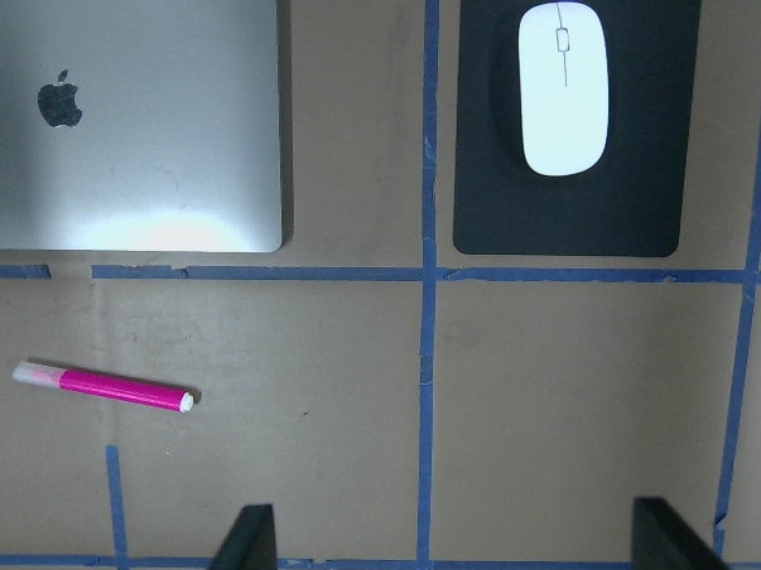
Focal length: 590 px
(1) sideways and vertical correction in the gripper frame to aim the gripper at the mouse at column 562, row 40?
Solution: right 0.089 m; up 0.203 m
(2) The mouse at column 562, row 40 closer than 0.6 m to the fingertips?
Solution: yes
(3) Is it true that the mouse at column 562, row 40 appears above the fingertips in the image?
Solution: yes
